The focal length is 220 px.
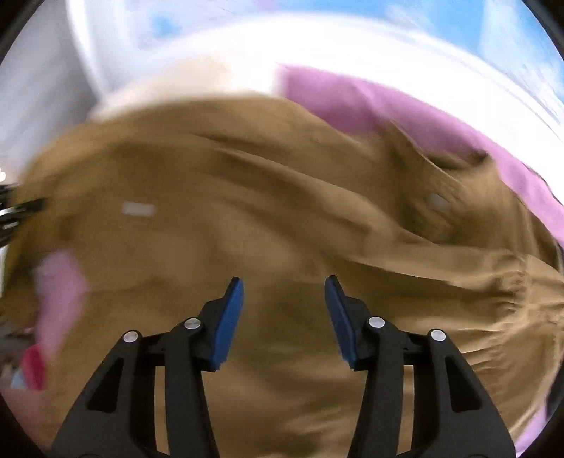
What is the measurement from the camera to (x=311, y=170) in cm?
18.6

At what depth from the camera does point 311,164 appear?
0.613ft

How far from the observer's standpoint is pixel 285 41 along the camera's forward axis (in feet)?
0.76

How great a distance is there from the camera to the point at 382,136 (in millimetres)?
200

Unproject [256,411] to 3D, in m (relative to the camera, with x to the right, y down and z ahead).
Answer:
(-0.018, 0.131, 0.111)

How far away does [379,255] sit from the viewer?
0.523 ft

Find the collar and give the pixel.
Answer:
(433, 197)

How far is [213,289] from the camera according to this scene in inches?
5.93

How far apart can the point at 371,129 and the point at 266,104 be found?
15.0cm

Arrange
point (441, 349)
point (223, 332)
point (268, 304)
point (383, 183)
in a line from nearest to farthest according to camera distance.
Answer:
point (441, 349)
point (223, 332)
point (268, 304)
point (383, 183)

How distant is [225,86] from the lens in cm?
19.0

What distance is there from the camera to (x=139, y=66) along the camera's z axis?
35.8 centimetres

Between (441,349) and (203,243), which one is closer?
(441,349)

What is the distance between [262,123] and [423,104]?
0.20m

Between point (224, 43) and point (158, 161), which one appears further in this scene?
point (224, 43)

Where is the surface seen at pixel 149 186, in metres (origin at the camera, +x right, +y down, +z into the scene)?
(-0.112, -0.034, 0.158)

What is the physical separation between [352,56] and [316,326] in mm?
304

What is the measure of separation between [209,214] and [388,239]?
0.480 feet
